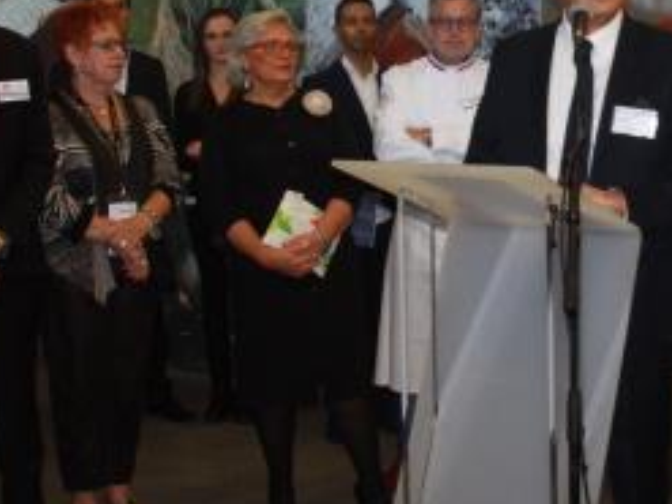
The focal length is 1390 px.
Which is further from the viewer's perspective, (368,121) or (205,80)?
(205,80)

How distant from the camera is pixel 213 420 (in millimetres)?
6539

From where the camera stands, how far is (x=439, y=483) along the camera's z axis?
100 inches

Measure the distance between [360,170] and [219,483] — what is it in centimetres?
317

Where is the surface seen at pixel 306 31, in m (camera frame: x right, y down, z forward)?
(-0.15, -1.14, 7.29)

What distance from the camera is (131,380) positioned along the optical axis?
4.48 meters

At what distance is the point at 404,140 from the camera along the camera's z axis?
192 inches

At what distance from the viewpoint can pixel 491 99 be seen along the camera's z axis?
3087mm

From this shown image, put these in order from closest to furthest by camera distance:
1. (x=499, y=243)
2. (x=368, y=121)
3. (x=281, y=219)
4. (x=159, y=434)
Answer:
(x=499, y=243), (x=281, y=219), (x=368, y=121), (x=159, y=434)

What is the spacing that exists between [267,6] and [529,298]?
5.20 m

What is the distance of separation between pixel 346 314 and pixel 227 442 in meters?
1.69

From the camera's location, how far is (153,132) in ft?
14.7

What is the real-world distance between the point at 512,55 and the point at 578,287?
3.43ft

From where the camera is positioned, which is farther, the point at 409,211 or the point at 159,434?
the point at 159,434

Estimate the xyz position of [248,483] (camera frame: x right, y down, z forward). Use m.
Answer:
(-0.32, 0.87, 5.36)

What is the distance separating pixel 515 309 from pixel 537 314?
0.13 ft

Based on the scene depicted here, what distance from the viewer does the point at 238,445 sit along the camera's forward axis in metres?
6.03

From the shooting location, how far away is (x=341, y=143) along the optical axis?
15.1 feet

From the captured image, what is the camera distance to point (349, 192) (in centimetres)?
457

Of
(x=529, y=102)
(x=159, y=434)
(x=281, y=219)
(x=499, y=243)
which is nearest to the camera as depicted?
(x=499, y=243)

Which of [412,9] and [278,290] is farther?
[412,9]

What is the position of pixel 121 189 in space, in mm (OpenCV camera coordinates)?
(-639, -189, 4314)

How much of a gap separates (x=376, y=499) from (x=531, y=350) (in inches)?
88.9
